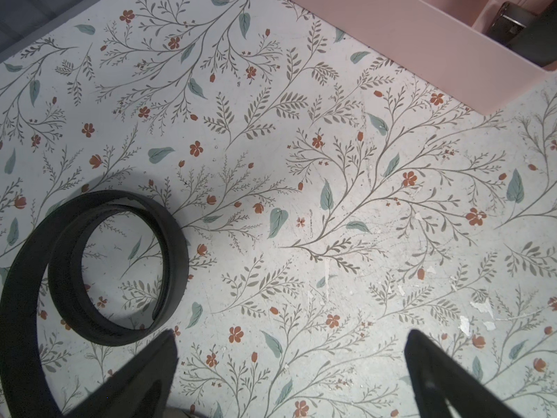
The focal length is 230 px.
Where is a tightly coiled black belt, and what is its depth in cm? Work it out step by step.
Location: (54, 247)
Edges: (25, 241), (118, 345)
Span in the image = √((118 - 25)² + (345 - 241)²) = 140 px
Real span ≈ 14.5 cm
Depth = focal length × real span / span in the image = 230 × 14.5 / 140 = 23.8 cm
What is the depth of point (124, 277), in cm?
26.8
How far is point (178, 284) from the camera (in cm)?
23.9
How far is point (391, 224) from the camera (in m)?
0.250
